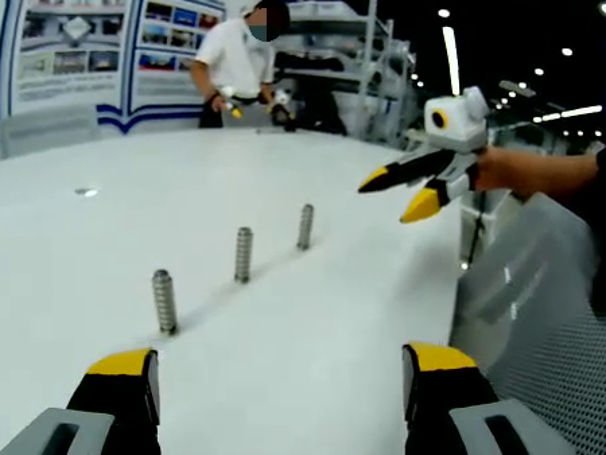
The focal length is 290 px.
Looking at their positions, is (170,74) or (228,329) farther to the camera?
(170,74)

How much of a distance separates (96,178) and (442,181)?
0.627m

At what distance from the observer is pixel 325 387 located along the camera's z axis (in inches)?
7.30

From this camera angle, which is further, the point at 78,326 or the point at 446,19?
the point at 446,19

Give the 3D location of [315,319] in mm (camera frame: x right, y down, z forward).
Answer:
(13, 84, 252)

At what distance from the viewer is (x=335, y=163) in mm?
929

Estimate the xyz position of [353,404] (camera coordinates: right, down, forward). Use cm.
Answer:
(3.9, 12.6, 17.4)

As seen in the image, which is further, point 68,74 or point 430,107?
point 68,74

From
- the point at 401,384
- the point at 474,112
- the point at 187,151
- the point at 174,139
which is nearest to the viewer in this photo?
the point at 401,384

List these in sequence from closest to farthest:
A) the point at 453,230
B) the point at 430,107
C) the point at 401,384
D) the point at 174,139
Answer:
the point at 401,384
the point at 430,107
the point at 453,230
the point at 174,139

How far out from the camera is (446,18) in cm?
339.9

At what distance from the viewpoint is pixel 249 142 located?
1084mm

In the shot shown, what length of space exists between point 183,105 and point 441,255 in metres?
2.609

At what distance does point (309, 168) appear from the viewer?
0.795 metres

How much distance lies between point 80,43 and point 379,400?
242.0 cm

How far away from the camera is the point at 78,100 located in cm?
145.5

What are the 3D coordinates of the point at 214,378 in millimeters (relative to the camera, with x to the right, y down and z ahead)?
(-60, 108, 175)

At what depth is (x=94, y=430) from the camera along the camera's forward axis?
4.6 centimetres

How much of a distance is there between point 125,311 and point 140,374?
16.3 centimetres

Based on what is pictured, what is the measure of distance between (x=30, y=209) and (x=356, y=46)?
282.1cm

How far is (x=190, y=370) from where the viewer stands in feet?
0.574

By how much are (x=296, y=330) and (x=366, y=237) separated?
235 millimetres

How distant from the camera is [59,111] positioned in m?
0.681
